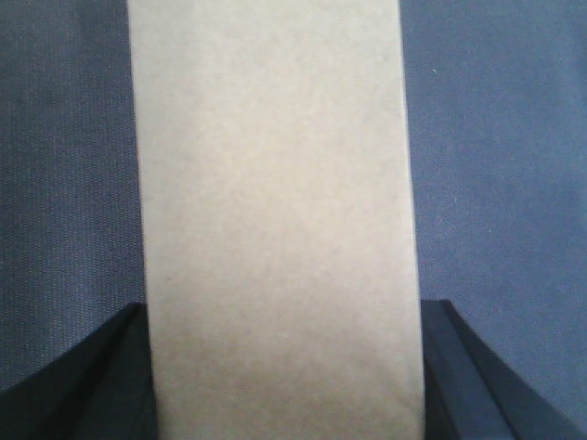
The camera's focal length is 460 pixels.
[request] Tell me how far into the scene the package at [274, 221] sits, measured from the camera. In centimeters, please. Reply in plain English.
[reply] The package at [274, 221] lies at roughly 8.0 centimeters from the camera.
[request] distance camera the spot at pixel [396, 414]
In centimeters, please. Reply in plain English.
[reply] The camera is separated from the spot at pixel [396, 414] by 7.9 centimeters.
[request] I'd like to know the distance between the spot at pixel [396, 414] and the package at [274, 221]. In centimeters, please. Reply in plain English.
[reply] The distance from the spot at pixel [396, 414] to the package at [274, 221] is 3.8 centimeters.
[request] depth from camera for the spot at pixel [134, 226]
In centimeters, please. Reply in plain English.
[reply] The estimated depth of the spot at pixel [134, 226] from the camera is 28.8 centimeters.
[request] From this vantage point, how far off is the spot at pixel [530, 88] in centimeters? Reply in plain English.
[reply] The image puts the spot at pixel [530, 88] at a depth of 43.1 centimeters.
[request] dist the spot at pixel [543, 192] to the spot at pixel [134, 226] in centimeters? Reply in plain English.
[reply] The distance separating the spot at pixel [543, 192] and the spot at pixel [134, 226] is roughly 36.1 centimeters.
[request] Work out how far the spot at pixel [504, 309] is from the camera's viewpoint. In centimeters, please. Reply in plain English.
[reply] The range from the camera to the spot at pixel [504, 309] is 39.9 centimeters.
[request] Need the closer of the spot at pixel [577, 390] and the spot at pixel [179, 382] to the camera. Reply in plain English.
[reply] Of the two, the spot at pixel [577, 390] and the spot at pixel [179, 382], the one nearest the camera is the spot at pixel [179, 382].
